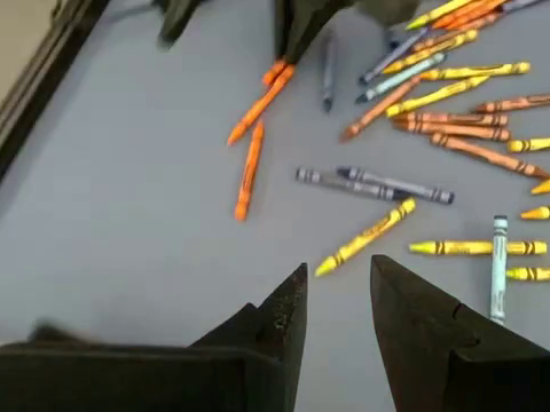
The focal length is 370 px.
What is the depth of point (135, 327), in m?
0.284
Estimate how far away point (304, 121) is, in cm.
33.0
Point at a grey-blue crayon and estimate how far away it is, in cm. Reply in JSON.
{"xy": [413, 39], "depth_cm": 34.0}
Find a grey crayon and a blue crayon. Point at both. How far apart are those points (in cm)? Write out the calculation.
Grey crayon: at (311, 176), depth ≈ 30.5 cm
Blue crayon: at (500, 219), depth ≈ 25.7 cm
Difference in the image plane ≈ 13.4 cm
Depth difference = 30.5 - 25.7 = 4.8 cm
Straight-line distance = √(difference in the image plane² + depth difference²) = √(13.4² + 4.8²) = 14.2 cm
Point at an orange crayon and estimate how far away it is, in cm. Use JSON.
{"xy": [444, 141], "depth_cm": 29.8}
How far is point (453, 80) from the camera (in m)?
0.324
